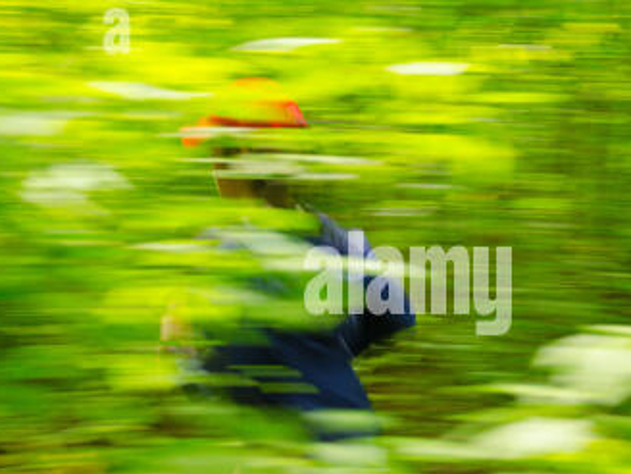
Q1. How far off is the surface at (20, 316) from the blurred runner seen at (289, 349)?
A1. 0.73 m

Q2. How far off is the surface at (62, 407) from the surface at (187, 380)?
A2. 0.26 m

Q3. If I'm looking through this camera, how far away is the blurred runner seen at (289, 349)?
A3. 3.07 m

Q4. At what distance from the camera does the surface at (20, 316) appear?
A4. 2.51 m

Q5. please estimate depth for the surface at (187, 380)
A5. 2.61 m

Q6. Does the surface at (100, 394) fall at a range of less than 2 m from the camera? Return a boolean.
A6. false

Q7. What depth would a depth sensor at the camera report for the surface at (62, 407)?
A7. 2.62 m

